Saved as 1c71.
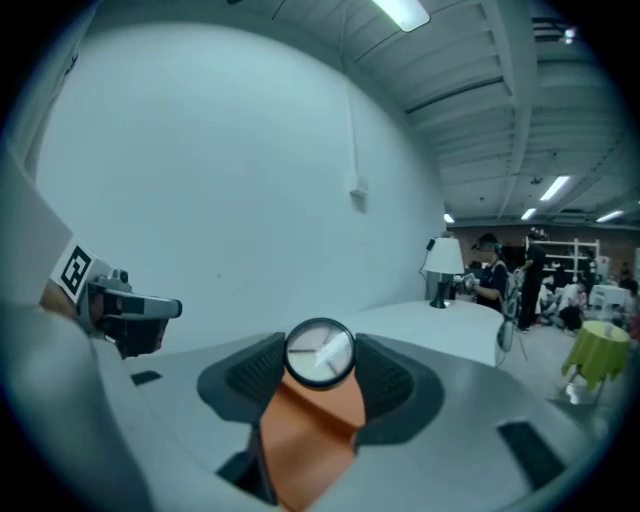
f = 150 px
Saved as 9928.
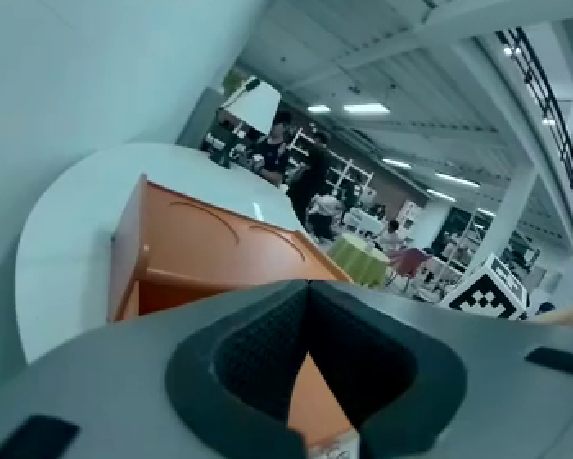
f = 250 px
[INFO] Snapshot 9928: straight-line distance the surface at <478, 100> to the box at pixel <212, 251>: 113.2 inches
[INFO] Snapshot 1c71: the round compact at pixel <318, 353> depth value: 3.9 inches
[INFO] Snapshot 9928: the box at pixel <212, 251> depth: 8.9 inches
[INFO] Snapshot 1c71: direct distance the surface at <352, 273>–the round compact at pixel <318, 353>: 22.2 inches
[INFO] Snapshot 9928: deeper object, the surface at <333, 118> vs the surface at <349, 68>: The surface at <333, 118>
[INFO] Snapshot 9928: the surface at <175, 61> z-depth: 20.3 inches
